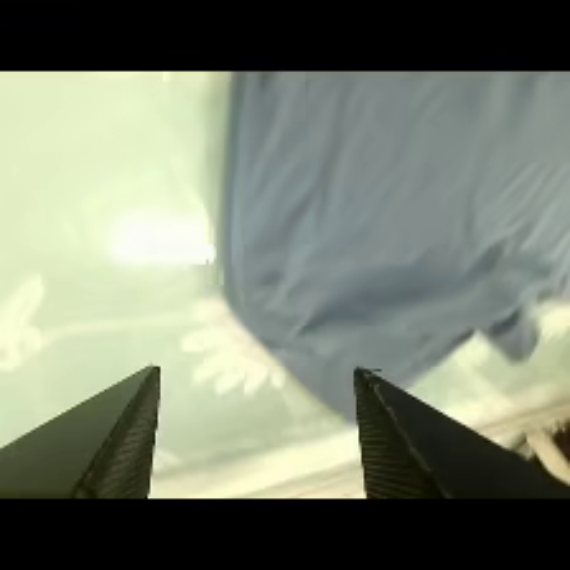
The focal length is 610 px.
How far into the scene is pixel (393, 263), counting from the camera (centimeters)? ~32.4 cm
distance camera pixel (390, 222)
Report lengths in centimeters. ~29.9 cm
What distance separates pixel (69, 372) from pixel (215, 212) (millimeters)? ~91 mm
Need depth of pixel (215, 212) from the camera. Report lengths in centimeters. ~23.6 cm
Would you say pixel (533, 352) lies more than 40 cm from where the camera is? yep
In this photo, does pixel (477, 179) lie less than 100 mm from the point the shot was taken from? nope
